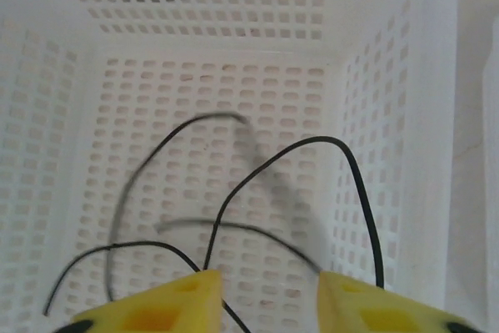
> State the lateral offset of the white perforated plastic basket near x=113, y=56 with respect to the gripper tips.
Left 0.12 meters
> How far past the fingertips, in the pointing direction, is the white perforated plastic basket?
About 0.19 meters
